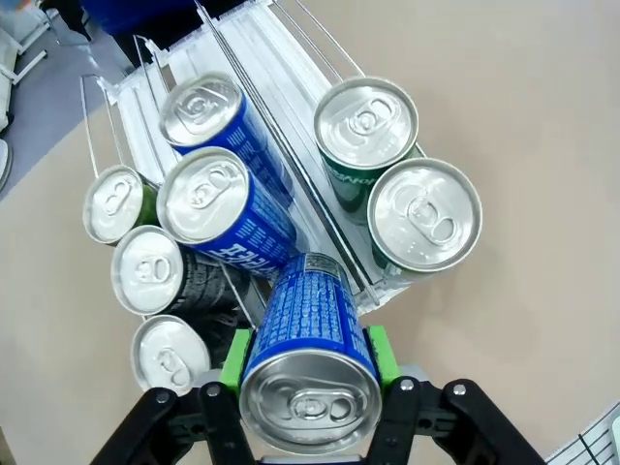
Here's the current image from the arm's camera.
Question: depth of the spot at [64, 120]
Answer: It's roughly 155.0 cm from the lens.

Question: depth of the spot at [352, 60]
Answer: It's roughly 32.4 cm from the lens.

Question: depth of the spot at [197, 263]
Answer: It's roughly 19.3 cm from the lens.

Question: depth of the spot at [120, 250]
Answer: It's roughly 18.9 cm from the lens.

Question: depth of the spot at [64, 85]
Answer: It's roughly 162.3 cm from the lens.

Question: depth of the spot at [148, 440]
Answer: It's roughly 8.7 cm from the lens.

